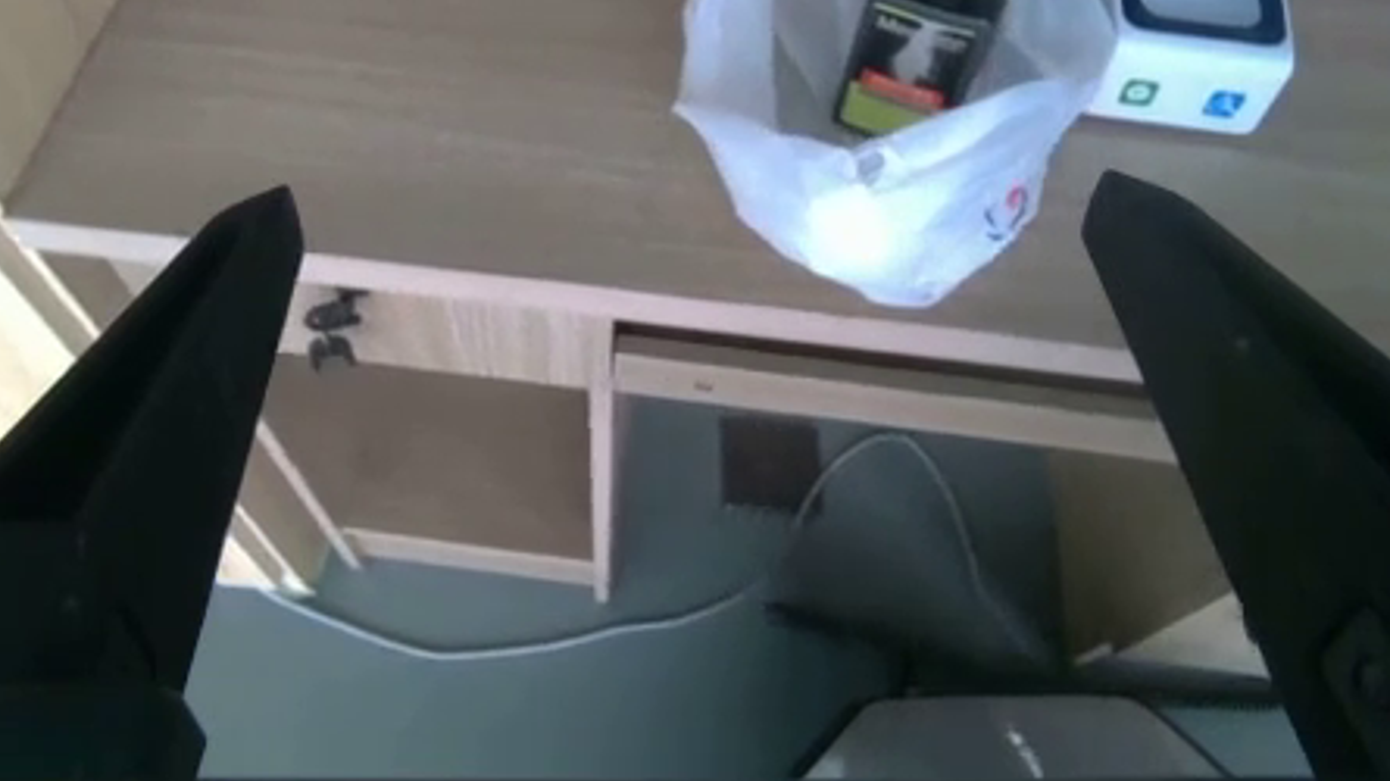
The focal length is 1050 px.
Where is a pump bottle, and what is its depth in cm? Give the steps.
Location: (923, 7)
Edge pixels: (867, 6), (988, 46)
Size in pixels = sqrt((988 - 867)**2 + (46 - 6)**2) = 127 px
True size ~ 6.0 cm
Distance = focal length * true size / size in pixels = 1050 * 6.0 / 127 = 49.6 cm
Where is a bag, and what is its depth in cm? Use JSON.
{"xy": [876, 226], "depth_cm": 43.6}
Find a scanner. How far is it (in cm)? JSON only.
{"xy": [1194, 7], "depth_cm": 55.1}
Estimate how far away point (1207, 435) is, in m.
0.10
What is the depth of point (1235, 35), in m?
0.54
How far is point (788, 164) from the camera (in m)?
0.43
